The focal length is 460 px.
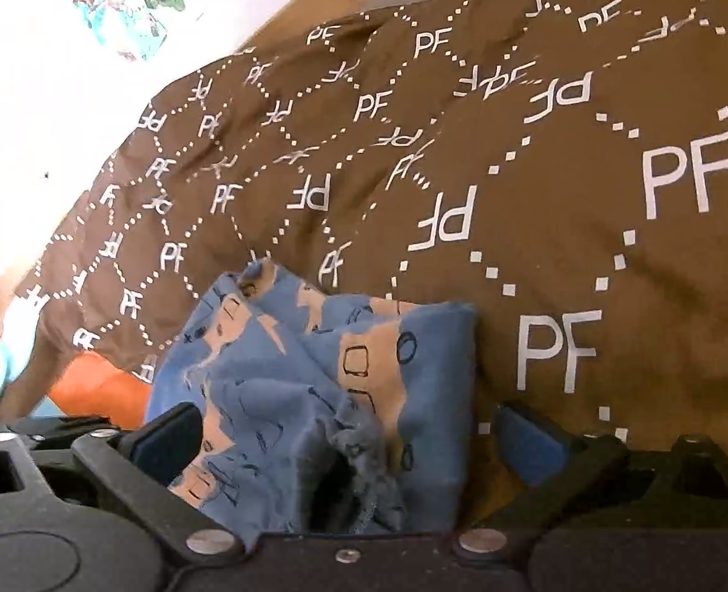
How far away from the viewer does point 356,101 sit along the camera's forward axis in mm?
362

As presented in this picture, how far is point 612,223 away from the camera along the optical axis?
0.127 meters

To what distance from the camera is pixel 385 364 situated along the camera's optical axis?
0.510 feet

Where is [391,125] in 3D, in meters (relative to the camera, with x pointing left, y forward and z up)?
(-0.020, 0.318, 0.122)

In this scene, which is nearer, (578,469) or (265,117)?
(578,469)

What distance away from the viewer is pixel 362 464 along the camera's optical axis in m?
0.127

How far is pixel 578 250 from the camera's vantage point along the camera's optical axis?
0.444ft

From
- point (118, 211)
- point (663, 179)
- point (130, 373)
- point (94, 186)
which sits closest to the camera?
point (663, 179)

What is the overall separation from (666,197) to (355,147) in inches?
9.57

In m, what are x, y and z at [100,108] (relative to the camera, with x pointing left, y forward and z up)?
(0.657, 0.960, 0.472)

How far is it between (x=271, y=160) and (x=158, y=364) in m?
0.196

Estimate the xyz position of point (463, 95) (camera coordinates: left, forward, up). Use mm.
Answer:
(-70, 295, 138)

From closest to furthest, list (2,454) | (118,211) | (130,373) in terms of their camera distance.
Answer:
(2,454)
(130,373)
(118,211)

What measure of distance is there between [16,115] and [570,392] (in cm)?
185.8

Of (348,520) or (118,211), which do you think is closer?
(348,520)

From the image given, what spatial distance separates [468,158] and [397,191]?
0.162 ft

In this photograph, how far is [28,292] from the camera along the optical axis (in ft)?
1.386

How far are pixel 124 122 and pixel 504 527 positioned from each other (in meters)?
1.157

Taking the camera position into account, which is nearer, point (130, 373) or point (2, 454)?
point (2, 454)

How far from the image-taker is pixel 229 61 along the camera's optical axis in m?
0.461

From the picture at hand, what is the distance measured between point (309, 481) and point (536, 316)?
8.7cm

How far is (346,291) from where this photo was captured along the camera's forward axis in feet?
0.766

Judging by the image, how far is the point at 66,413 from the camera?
0.355m
